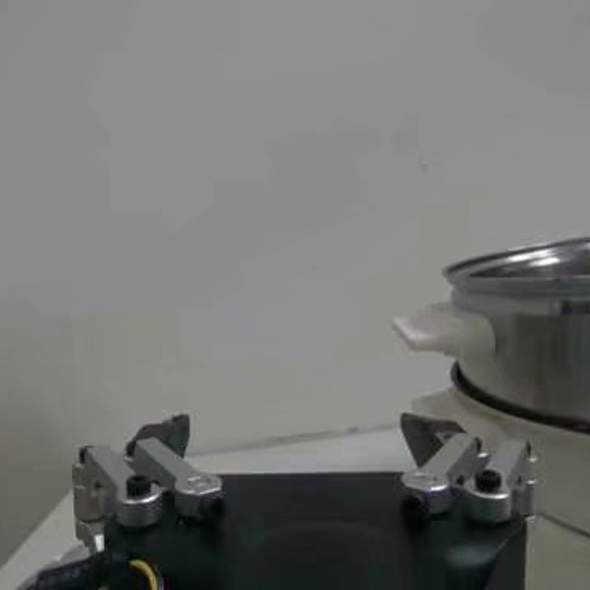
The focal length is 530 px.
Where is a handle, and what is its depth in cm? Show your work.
Location: (448, 331)
Opposite edges: (396, 330), (493, 330)
Size in the image = 493 − 396 = 97 px
Actual size ≈ 5.5 cm
Distance from the camera = focal length × actual size / size in the image = 530 × 5.5 / 97 = 30.1 cm
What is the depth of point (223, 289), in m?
0.675
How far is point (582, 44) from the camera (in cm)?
61.5
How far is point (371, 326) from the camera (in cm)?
67.4
